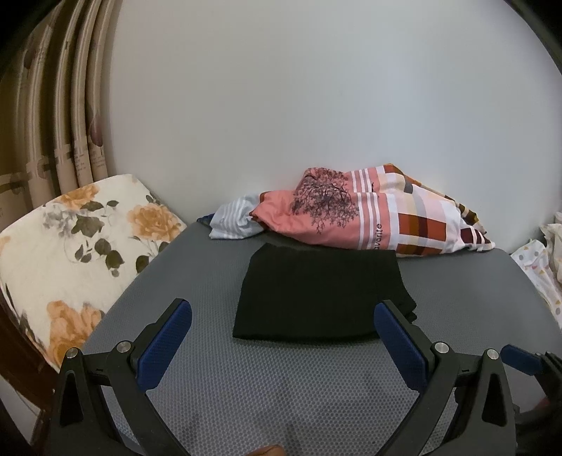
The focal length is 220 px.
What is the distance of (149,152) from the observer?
651mm

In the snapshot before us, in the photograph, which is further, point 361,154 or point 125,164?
point 125,164

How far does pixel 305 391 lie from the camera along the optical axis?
24.0 centimetres

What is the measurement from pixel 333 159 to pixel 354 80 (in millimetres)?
259

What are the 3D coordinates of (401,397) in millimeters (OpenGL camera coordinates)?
(171, -230, -209)

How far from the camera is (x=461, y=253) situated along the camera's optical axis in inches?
20.40

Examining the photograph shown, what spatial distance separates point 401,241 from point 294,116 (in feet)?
1.480

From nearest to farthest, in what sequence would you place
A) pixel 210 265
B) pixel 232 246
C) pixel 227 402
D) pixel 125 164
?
1. pixel 227 402
2. pixel 210 265
3. pixel 232 246
4. pixel 125 164

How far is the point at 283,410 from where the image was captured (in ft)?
0.708

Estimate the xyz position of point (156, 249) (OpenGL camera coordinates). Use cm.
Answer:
(-34.5, -3.3, -51.9)

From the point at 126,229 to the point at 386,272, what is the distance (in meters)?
0.640

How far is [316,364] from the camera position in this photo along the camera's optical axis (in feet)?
0.913

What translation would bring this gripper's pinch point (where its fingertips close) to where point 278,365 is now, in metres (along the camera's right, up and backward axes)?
(-0.006, -0.153, -0.148)

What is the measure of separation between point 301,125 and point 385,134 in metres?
0.259

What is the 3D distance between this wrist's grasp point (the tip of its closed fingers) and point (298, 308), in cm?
22.2

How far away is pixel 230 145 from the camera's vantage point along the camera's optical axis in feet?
2.038

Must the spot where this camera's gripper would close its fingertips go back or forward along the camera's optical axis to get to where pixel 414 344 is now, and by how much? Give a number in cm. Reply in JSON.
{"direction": "back", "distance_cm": 6.1}

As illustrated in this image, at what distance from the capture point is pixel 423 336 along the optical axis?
0.072m

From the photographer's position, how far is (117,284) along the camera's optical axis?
0.378 metres

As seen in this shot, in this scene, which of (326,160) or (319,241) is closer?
(319,241)

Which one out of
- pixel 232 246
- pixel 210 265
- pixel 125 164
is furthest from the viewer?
pixel 125 164

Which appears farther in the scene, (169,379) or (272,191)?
(272,191)

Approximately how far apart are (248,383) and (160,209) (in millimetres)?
604

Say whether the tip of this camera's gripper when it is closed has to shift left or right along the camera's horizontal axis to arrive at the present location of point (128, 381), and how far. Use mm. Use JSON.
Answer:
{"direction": "left", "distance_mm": 52}

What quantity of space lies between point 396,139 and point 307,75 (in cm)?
32.8

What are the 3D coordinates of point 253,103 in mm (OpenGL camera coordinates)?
(-85, 399, -552)

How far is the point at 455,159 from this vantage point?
531 mm
